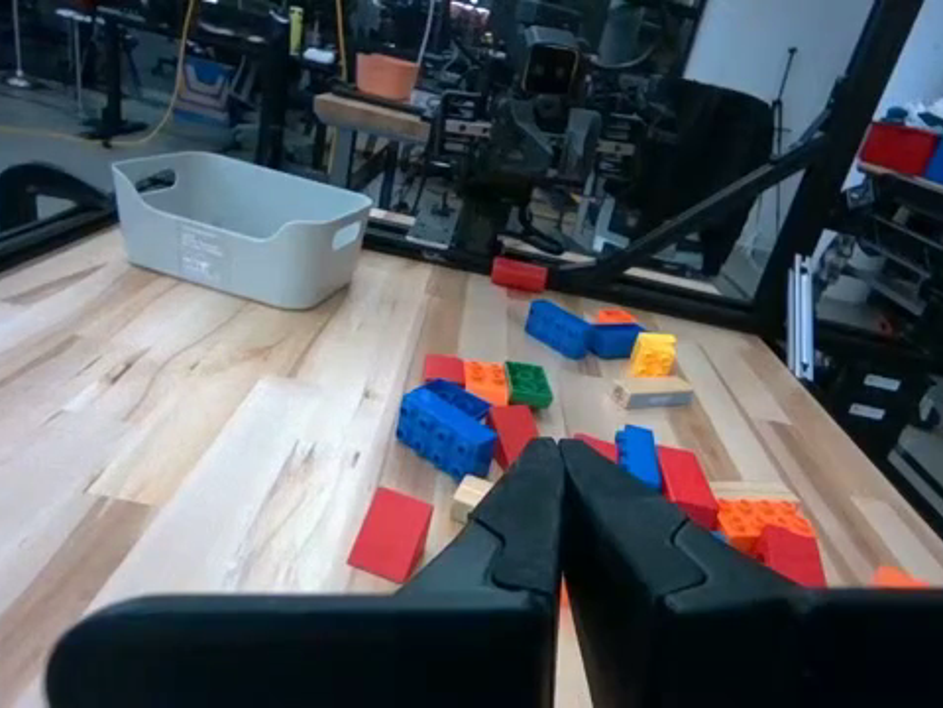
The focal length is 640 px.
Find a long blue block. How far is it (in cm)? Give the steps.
Pixel: (452, 441)
Edge pixels: (400, 407), (488, 464)
Size in the image = √((488 - 400)² + (464 - 407)²) = 105 px
True size ≈ 5.6 cm
Distance from the camera = focal length × true size / size in the image = 640 × 5.6 / 105 = 34.1 cm
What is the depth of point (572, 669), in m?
0.248
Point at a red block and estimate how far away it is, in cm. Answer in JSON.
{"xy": [696, 494], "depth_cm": 33.4}
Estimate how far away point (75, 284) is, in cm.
39.1
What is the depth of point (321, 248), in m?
0.418
